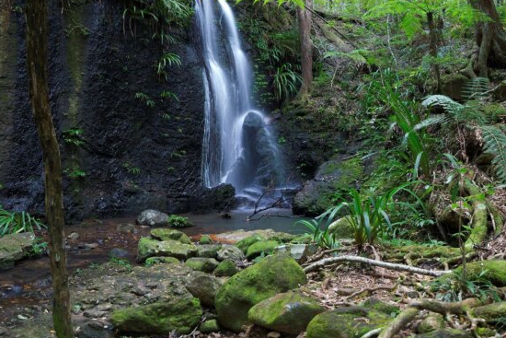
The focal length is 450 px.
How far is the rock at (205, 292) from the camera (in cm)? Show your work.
Opposite edges: (186, 282), (217, 294)
Actual size ~ 27.2 cm
Apparent size = sqrt((217 - 186)**2 + (294 - 282)**2) = 33 px
Distance = focal length * actual size / apparent size = 450 * 27.2 / 33 = 370.9 cm
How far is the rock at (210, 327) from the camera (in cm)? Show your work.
Opposite edges: (198, 327), (219, 327)
Actual size ~ 15.3 cm
Apparent size = 219 - 198 = 21 px
Distance = focal length * actual size / apparent size = 450 * 15.3 / 21 = 327.9 cm
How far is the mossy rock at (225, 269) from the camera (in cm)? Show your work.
Opposite edges: (213, 271), (238, 270)
Actual size ~ 25.4 cm
Apparent size = sqrt((238 - 213)**2 + (271 - 270)**2) = 25 px
Distance = focal length * actual size / apparent size = 450 * 25.4 / 25 = 457.2 cm
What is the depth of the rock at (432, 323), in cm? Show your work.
Opposite edges: (416, 328), (445, 321)
Actual size ~ 14.8 cm
Apparent size = sqrt((445 - 416)**2 + (328 - 321)**2) = 30 px
Distance = focal length * actual size / apparent size = 450 * 14.8 / 30 = 222.0 cm
